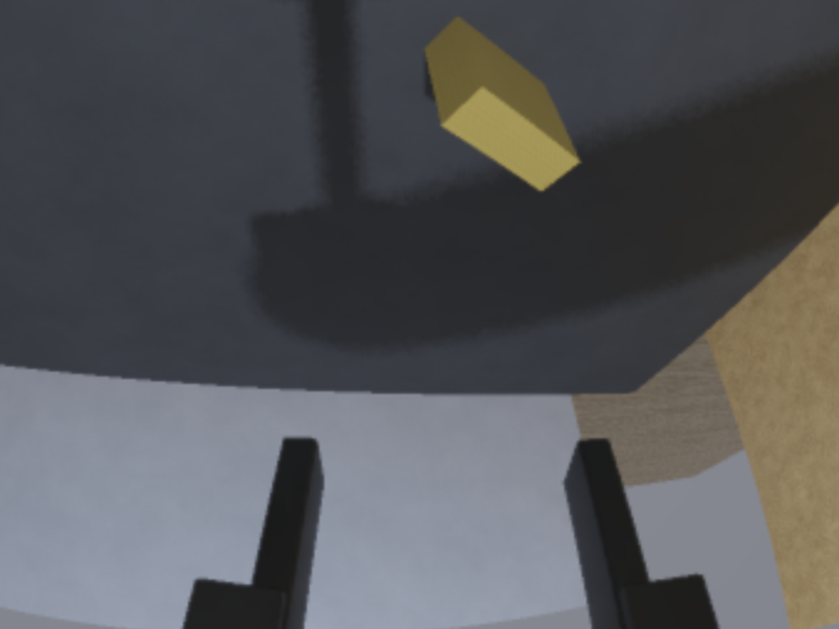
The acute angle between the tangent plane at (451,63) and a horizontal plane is 90°.
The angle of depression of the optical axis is 32°.
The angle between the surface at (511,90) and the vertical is 0°.
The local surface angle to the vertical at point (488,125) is 90°.
